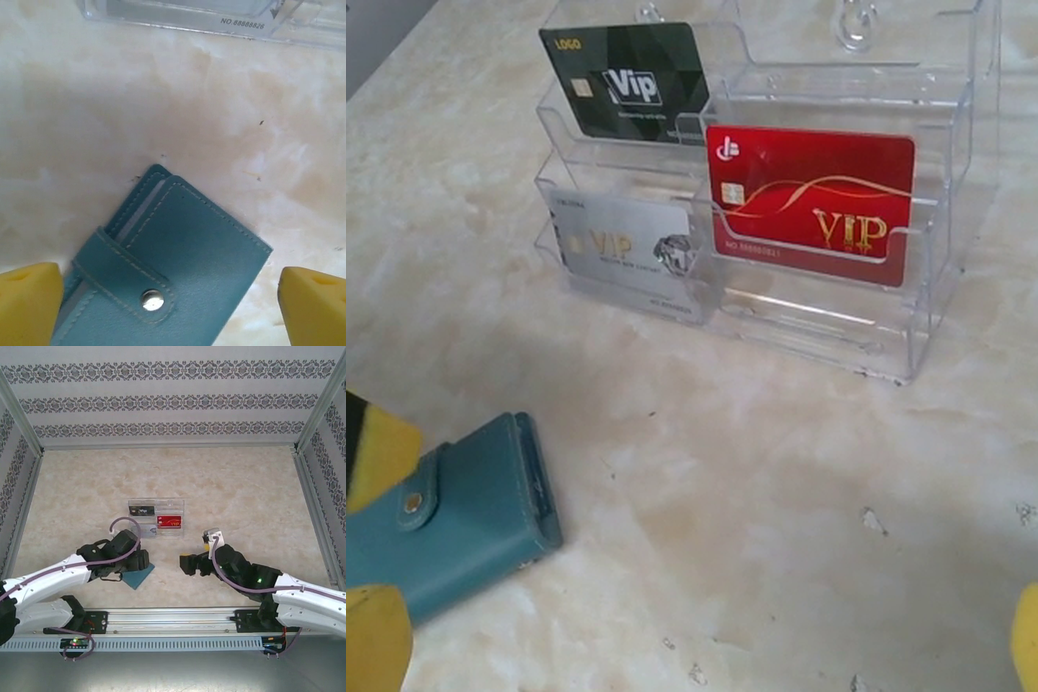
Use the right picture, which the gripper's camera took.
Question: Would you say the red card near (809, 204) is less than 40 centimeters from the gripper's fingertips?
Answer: yes

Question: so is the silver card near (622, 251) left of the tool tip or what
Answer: yes

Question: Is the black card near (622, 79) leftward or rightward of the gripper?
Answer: left

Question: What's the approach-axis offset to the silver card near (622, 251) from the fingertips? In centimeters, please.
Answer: about 22.3 centimeters

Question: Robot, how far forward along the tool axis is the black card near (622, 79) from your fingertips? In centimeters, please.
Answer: about 23.9 centimeters

